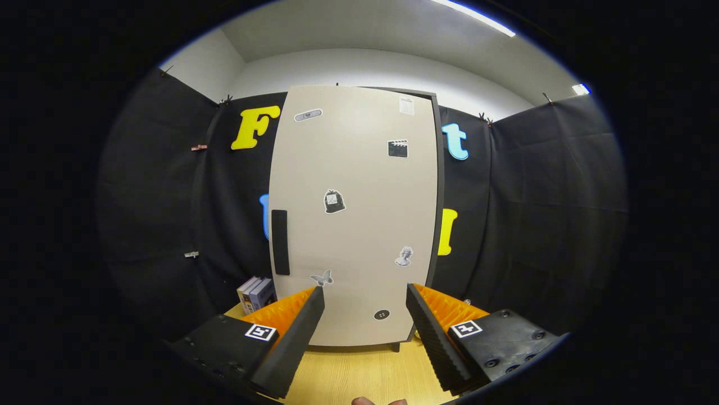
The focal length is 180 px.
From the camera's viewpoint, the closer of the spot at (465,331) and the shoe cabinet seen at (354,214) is the spot at (465,331).
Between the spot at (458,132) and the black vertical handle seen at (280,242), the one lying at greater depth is the spot at (458,132).
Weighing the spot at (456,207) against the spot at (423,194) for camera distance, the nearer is the spot at (423,194).
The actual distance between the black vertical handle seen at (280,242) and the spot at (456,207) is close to 39.5 inches.
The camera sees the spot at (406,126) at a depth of 14.7 inches.
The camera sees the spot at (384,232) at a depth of 14.9 inches.
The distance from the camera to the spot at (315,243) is 13.8 inches.
